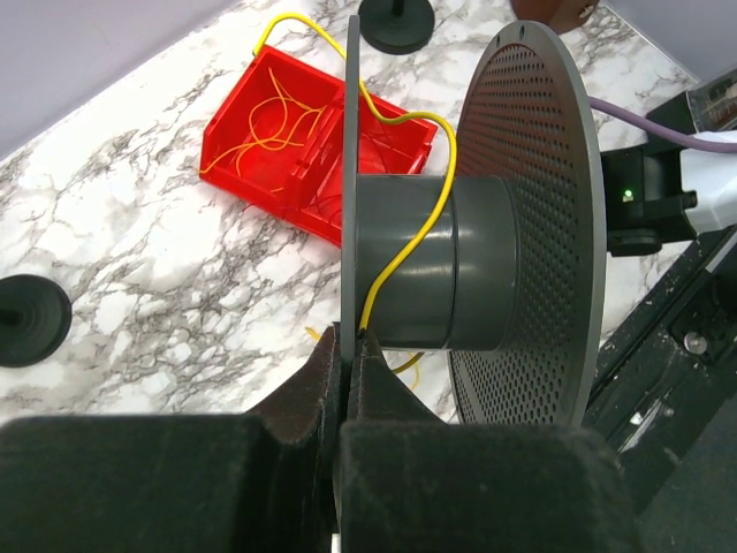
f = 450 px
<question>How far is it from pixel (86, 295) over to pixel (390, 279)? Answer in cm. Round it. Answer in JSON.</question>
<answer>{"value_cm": 52}</answer>
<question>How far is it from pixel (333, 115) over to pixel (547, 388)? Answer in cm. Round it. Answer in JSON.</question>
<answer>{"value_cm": 47}</answer>
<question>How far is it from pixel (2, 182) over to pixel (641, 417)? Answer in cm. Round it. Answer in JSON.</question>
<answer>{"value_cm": 86}</answer>
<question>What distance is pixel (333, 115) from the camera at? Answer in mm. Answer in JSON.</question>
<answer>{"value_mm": 538}</answer>
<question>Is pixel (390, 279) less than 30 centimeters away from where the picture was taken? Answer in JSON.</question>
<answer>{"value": true}</answer>
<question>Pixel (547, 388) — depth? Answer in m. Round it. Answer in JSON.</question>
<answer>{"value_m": 0.14}</answer>
